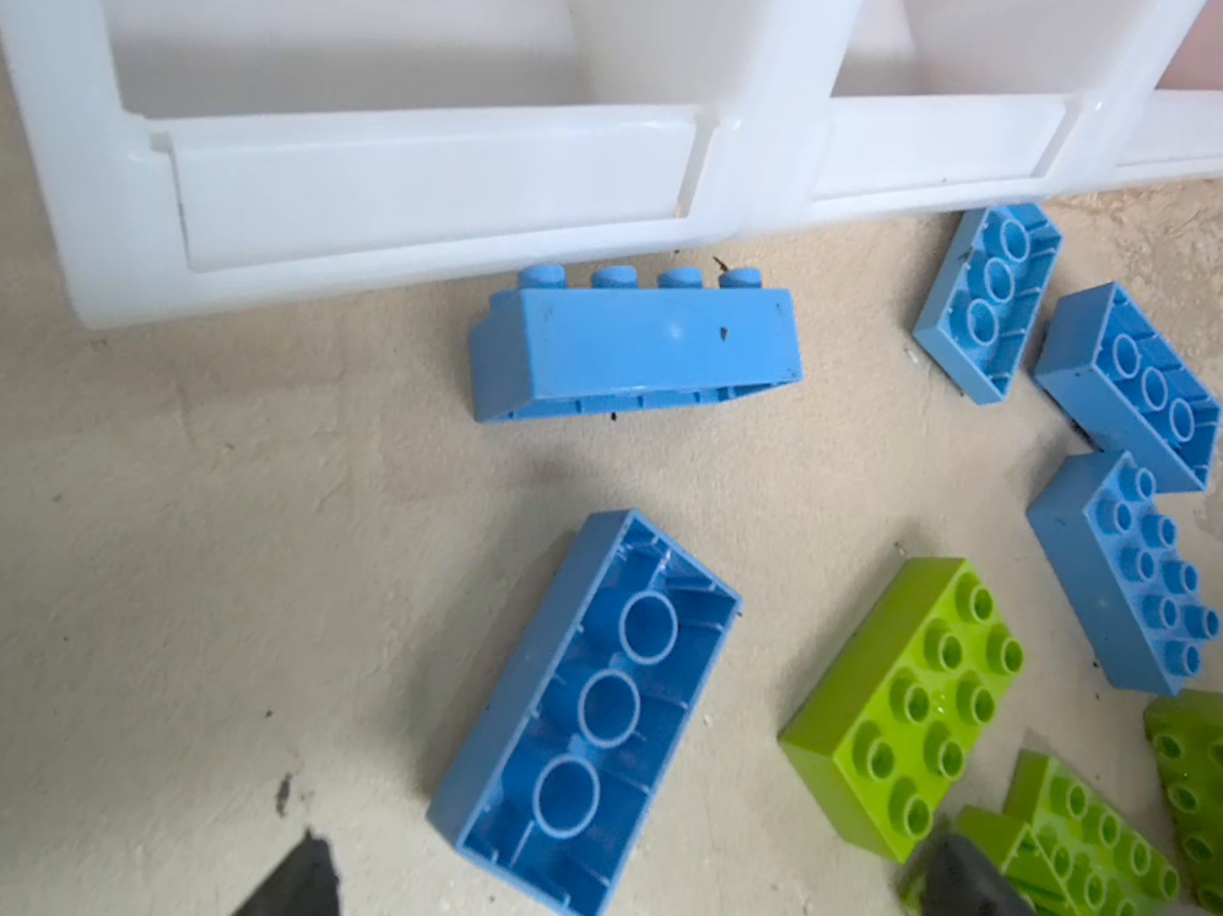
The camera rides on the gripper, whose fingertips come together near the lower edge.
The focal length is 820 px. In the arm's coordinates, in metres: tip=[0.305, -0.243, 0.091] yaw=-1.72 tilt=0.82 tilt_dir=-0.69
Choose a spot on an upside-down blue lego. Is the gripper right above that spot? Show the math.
Upside-down blue lego: at (588, 715)
Going straight down, the gripper lands at: (457, 778)
Gap right in the picture ≈ 0.026 m
Gap up in the picture ≈ 0.008 m
Picture right, in the arm's axes = (cos(yaw), sin(yaw)) = (cos(-1.72), sin(-1.72)) = (-0.149, -0.989)
Picture up, in the arm's axes = (-sin(yaw), cos(yaw)) = (0.989, -0.149)
Move = gap right × picture right + gap up × picture up = 0.026 × (-0.149, -0.989) + 0.008 × (0.989, -0.149) = (0.004, -0.027) m
Goal = tip + move = (0.305, -0.243) + (0.004, -0.027) = (0.309, -0.270) m
Distance to move = √(0.004² + (-0.027)²) = 0.027 m
Lined up (within 0.02 m)? 0.027 ≥ 0.02, so no
